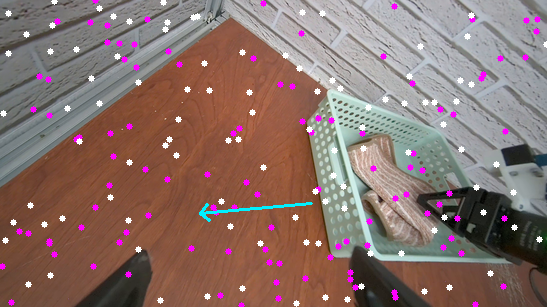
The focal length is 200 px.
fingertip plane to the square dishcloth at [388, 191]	22.0 centimetres
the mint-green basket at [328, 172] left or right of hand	right
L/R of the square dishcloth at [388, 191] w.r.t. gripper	right
